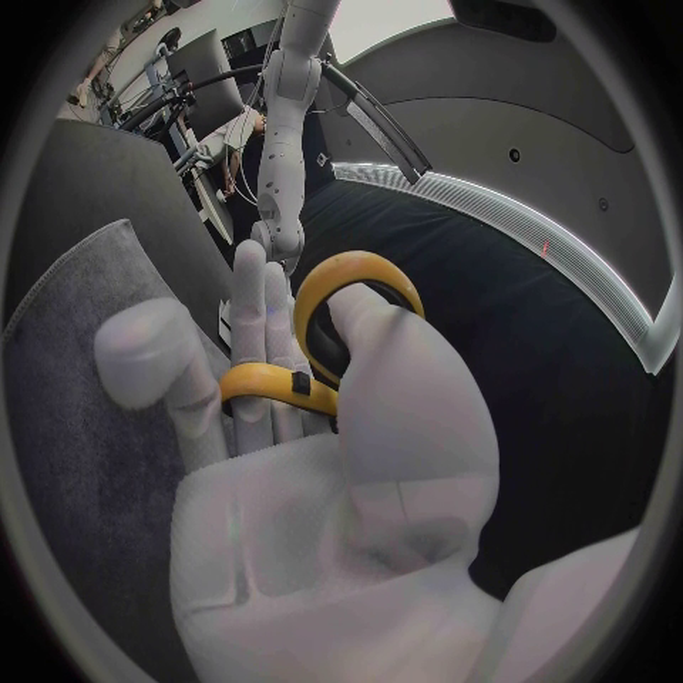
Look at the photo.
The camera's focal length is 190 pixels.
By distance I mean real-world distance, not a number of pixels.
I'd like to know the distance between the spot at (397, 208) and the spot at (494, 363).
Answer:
roughly 1.46m
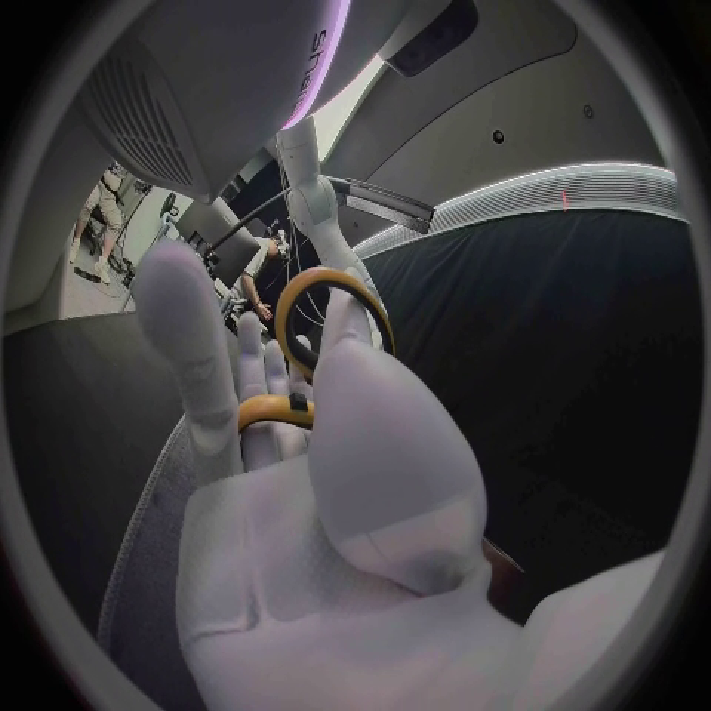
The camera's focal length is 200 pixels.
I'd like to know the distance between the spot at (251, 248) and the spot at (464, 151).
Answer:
roughly 1.56m
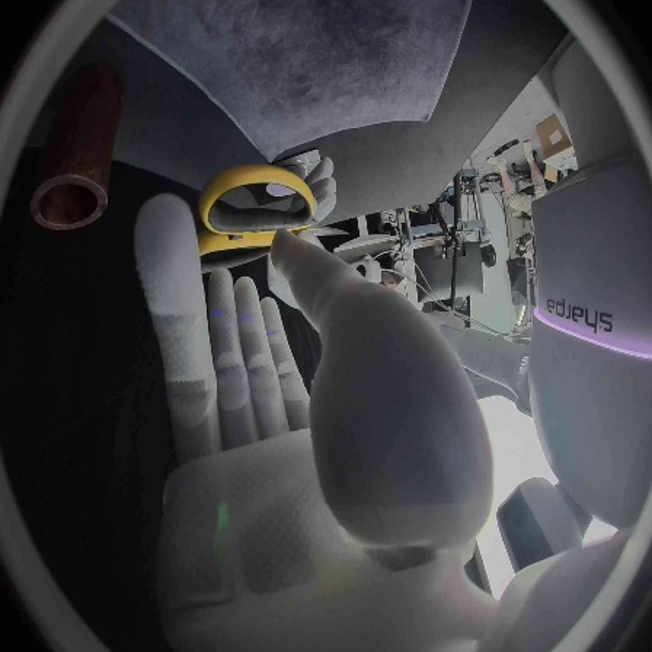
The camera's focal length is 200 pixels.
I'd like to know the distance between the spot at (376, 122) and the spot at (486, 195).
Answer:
roughly 3.31m
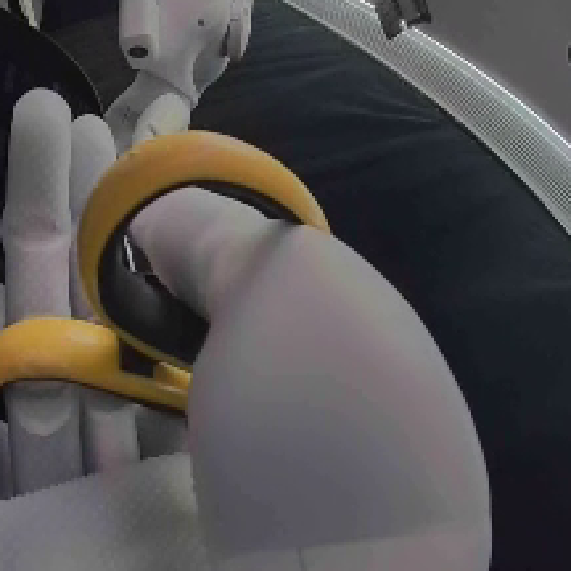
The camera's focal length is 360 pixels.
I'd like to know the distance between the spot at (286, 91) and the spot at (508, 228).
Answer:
roughly 1.10m
